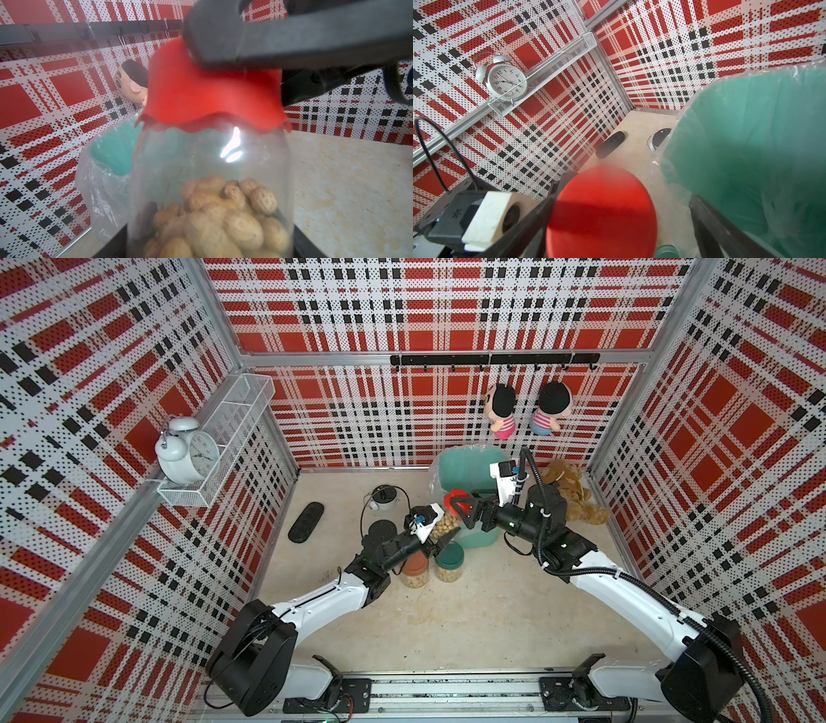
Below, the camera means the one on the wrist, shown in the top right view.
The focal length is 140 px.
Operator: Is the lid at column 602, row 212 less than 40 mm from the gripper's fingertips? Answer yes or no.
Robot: Yes
